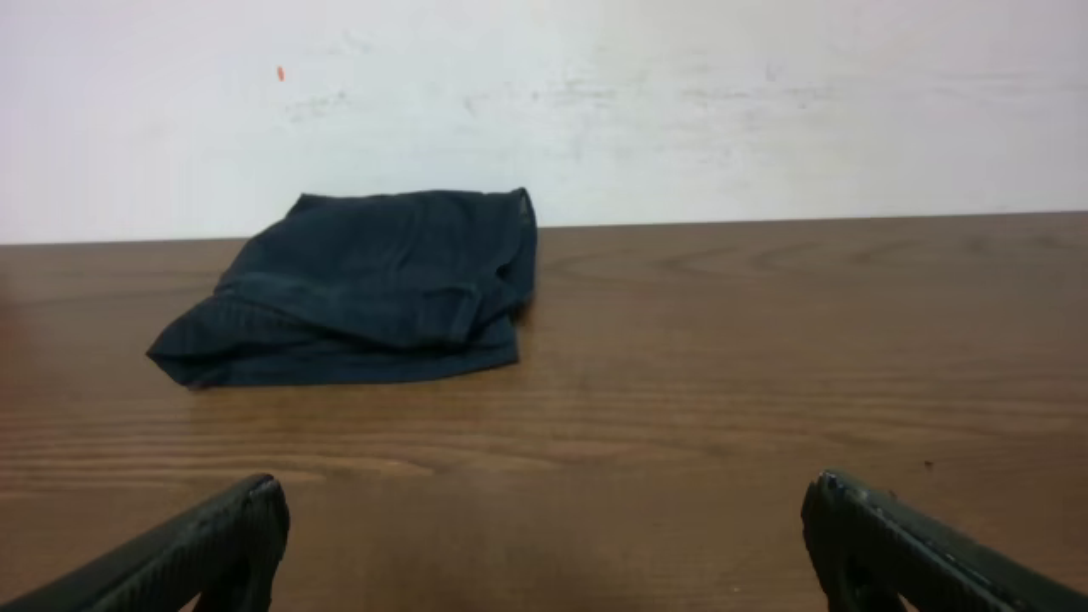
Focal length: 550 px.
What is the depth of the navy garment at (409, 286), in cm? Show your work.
True size ≈ 23.4 cm
Edge pixels: (215, 291), (532, 283)
Size in pixels = √((532 − 215)² + (291 − 283)²) = 317 px
Depth = focal length × true size / size in pixels = 550 × 23.4 / 317 = 40.6 cm
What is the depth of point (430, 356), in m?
0.387
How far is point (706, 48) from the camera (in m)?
0.533
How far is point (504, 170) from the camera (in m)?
0.577
